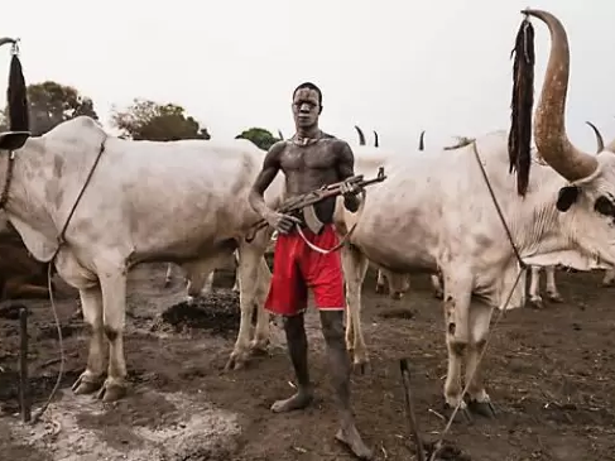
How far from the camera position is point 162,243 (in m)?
5.78

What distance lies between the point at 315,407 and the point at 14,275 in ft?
21.7

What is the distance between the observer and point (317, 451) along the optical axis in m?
4.40

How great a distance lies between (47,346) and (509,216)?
5100 mm

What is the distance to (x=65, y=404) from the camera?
5353mm

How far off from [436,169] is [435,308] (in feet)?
15.9

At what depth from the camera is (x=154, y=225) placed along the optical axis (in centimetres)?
572

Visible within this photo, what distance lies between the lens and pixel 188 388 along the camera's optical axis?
5803 millimetres

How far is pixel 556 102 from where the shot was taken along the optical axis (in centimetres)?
448

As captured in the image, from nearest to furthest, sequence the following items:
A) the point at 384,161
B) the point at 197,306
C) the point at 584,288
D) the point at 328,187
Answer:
the point at 328,187 → the point at 384,161 → the point at 197,306 → the point at 584,288

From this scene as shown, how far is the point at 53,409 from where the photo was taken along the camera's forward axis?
523 cm

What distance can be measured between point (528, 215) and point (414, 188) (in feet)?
3.12

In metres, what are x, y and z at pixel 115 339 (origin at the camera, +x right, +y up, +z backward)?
(-1.58, -0.89, -5.49)

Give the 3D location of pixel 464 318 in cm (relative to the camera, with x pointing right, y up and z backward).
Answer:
(117, -66, -504)

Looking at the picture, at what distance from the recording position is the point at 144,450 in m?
4.51

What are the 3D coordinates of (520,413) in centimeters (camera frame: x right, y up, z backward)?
(169, -145, -537)

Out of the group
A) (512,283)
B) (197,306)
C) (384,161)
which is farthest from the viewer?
(197,306)

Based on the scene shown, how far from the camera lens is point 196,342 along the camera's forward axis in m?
7.35

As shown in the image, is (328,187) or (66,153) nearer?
(328,187)

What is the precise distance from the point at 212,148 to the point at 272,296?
208cm

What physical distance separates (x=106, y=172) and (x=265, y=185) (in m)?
1.61

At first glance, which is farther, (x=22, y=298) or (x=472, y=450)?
(x=22, y=298)

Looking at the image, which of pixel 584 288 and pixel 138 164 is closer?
pixel 138 164
